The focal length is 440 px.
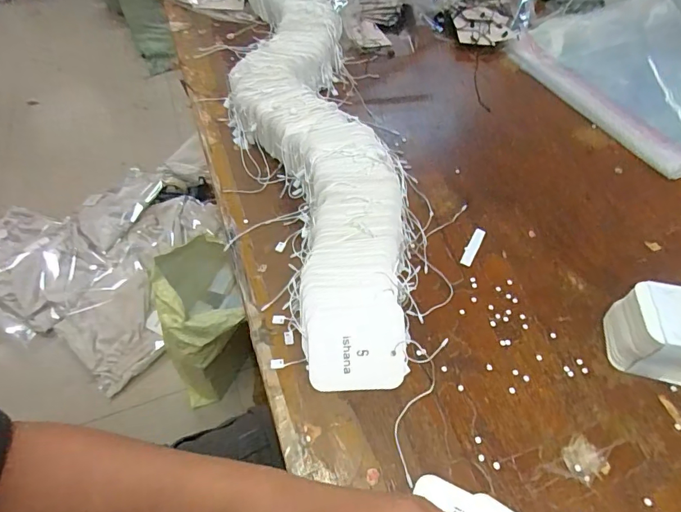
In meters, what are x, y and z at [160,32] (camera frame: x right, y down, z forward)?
(-0.702, -0.874, 1.633)

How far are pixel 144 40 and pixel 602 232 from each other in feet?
6.111

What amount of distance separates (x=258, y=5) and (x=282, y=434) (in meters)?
0.603

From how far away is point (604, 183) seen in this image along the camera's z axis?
1.536 ft

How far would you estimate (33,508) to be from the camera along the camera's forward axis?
27.7 cm

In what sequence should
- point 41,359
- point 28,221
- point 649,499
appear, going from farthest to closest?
1. point 28,221
2. point 41,359
3. point 649,499

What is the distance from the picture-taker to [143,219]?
123.4cm

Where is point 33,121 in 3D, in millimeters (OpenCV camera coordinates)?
(-1279, -562, 1760)

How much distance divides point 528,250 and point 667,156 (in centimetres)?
21.2

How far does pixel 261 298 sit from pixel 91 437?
0.503 ft

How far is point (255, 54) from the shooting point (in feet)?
1.645

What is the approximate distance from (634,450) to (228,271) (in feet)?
2.647

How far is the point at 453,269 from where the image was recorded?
1.303ft

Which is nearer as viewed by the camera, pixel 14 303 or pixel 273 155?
pixel 273 155

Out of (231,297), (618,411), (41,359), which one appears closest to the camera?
(618,411)

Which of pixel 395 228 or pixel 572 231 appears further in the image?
pixel 572 231

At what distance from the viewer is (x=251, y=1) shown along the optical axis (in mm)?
656

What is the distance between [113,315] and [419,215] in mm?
957

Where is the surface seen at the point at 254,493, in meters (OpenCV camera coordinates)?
(-0.048, 0.130, 0.251)

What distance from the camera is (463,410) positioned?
0.325 m

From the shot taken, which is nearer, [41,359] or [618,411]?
[618,411]

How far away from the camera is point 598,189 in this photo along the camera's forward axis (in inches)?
18.20

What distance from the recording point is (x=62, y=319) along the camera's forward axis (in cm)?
109.7
